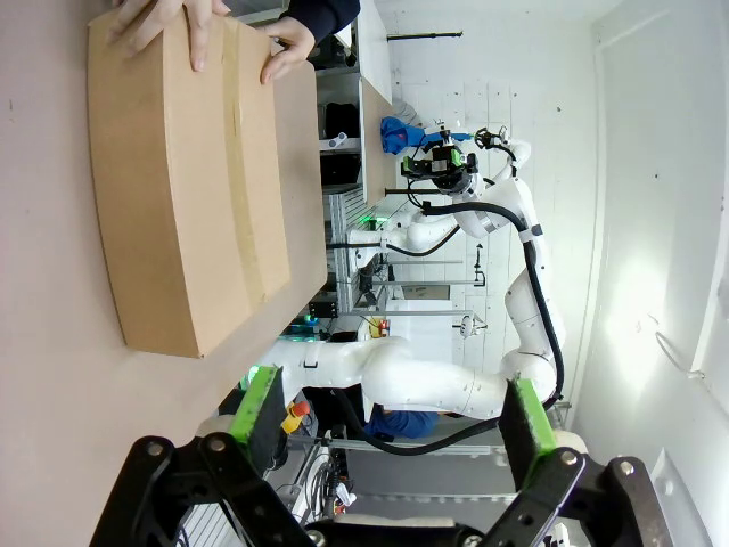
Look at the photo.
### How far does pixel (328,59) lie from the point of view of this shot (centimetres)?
267.7 centimetres.

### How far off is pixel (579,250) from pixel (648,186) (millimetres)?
986 millimetres.

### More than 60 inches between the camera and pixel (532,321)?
Nope.

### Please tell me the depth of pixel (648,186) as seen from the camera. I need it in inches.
89.1 inches.

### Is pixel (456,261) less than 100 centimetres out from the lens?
Nope.

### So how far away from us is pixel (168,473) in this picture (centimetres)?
9.3 centimetres.

